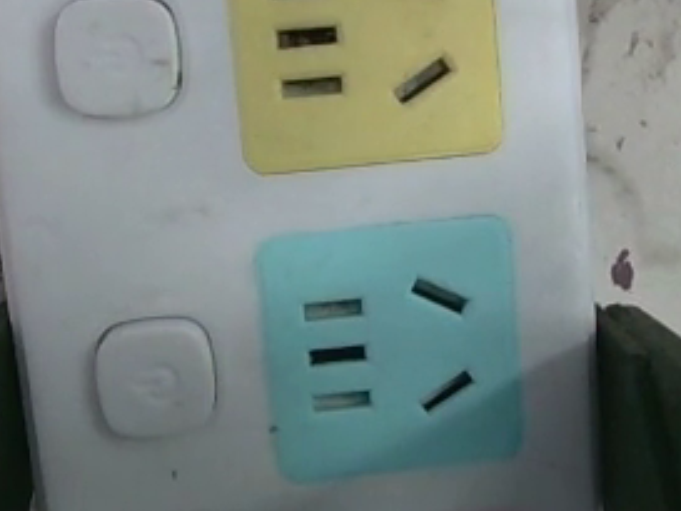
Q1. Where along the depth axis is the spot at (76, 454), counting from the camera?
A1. 126 mm from the camera.

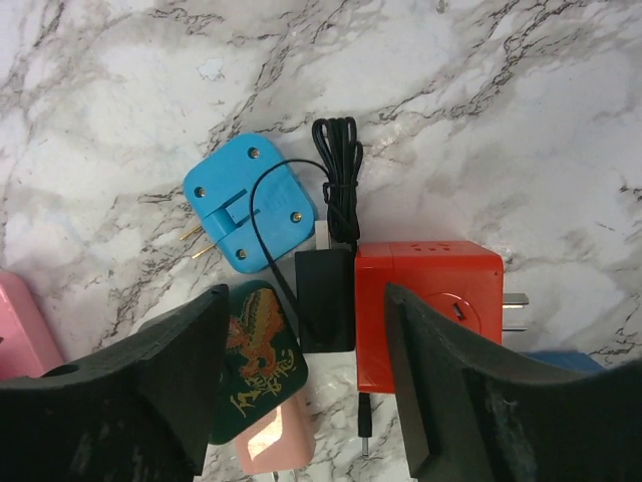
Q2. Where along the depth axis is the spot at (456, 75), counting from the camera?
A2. 202 mm from the camera.

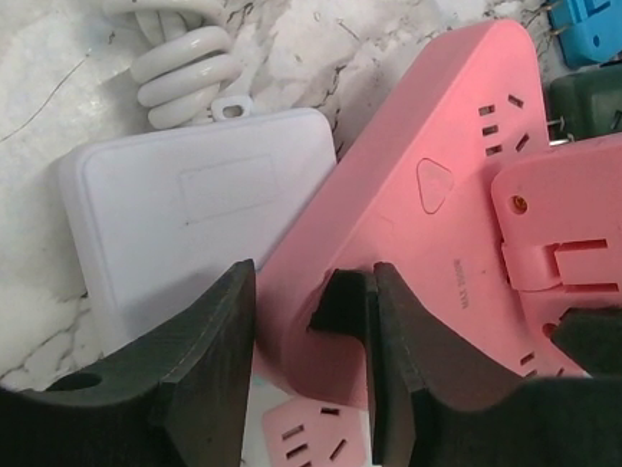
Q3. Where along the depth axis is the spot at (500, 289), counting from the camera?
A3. 175 mm from the camera.

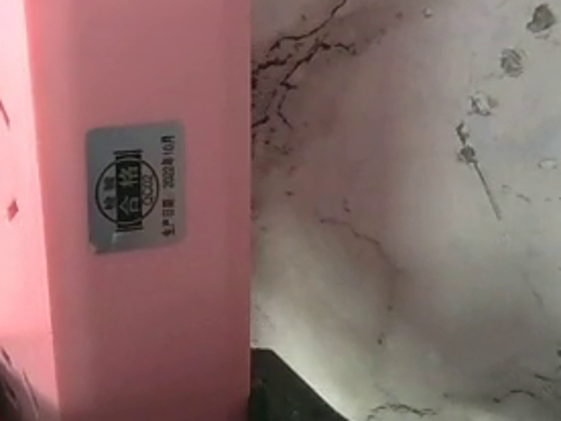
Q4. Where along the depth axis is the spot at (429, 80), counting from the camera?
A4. 145 mm from the camera.

